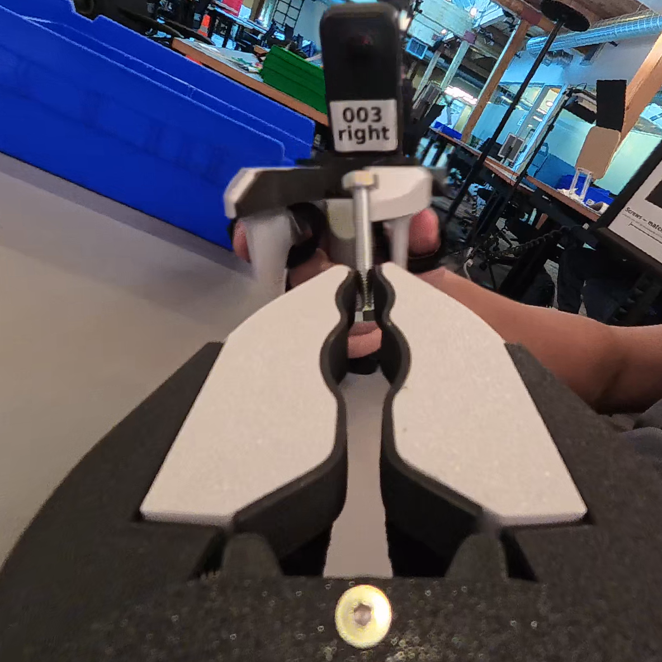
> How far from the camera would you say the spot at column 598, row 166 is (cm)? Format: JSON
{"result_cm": 213.3}
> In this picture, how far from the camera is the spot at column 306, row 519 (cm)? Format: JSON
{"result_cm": 7.3}
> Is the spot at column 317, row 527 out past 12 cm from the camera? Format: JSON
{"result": false}
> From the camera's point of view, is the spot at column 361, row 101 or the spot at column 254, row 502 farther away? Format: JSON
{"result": "spot at column 361, row 101"}
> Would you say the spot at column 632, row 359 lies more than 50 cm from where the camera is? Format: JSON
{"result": false}
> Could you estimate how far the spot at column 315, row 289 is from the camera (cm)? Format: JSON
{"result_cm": 11.3}
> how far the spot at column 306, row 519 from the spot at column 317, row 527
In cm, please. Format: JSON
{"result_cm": 0.5}
